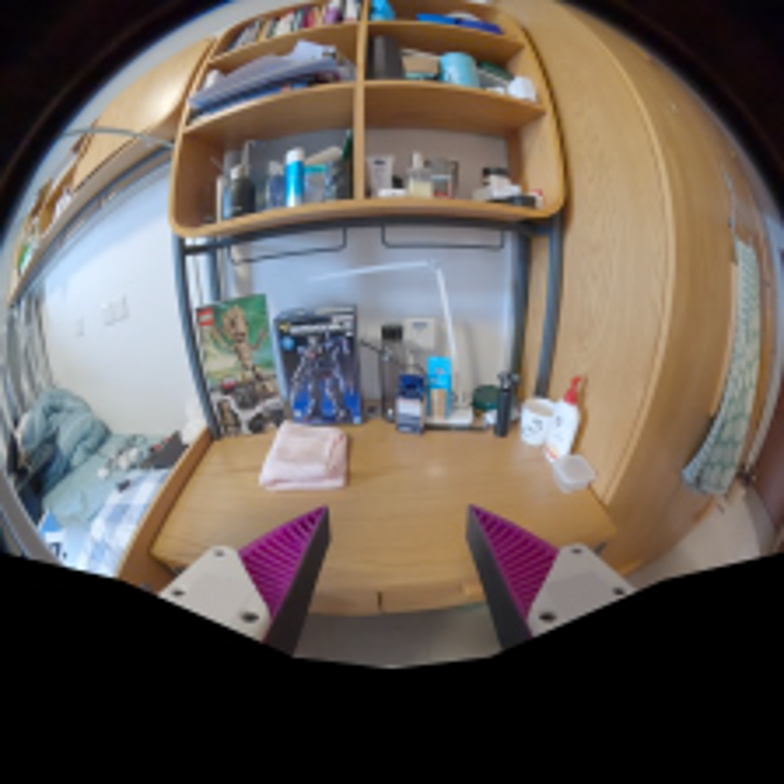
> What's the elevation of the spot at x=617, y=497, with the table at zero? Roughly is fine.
It's 0.03 m up.
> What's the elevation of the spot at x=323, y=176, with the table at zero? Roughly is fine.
It's 0.63 m up.
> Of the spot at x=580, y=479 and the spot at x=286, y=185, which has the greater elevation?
It's the spot at x=286, y=185.
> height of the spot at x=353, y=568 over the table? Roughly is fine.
It's 0.00 m up.
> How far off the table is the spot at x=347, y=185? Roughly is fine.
It's 0.59 m up.
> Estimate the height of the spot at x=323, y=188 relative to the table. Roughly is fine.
It's 0.59 m up.
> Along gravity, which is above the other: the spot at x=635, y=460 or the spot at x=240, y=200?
It's the spot at x=240, y=200.
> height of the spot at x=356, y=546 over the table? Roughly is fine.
It's 0.00 m up.
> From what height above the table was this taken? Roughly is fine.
The camera is at 0.44 m.
